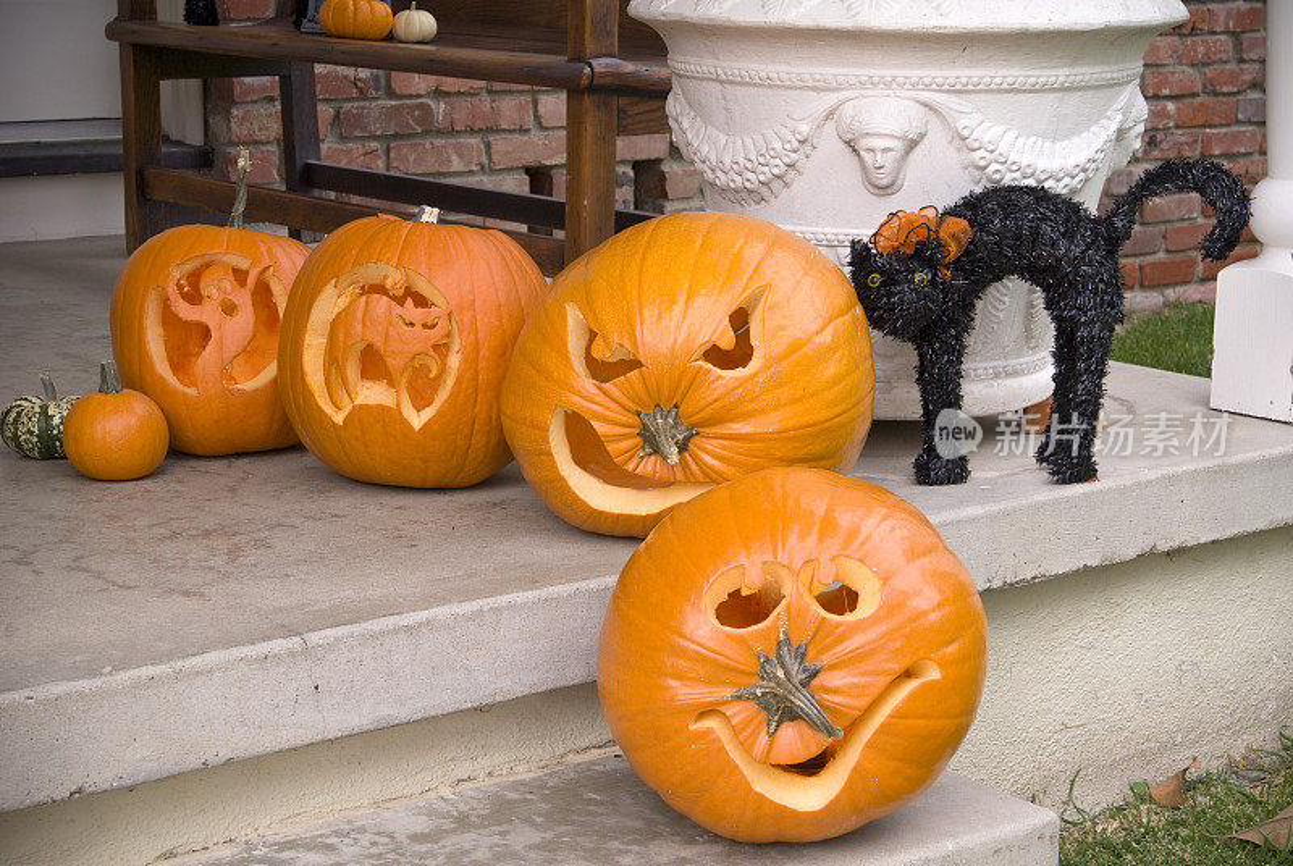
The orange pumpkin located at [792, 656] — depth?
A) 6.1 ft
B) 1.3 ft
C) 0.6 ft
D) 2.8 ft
A) 6.1 ft
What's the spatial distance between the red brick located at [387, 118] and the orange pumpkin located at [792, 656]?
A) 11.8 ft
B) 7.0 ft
B) 7.0 ft
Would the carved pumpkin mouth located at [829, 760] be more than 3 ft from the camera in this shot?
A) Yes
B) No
A) Yes
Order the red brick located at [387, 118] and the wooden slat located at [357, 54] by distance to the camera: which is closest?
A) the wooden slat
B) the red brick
A) the wooden slat
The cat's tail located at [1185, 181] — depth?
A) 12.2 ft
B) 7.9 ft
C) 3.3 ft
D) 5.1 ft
B) 7.9 ft
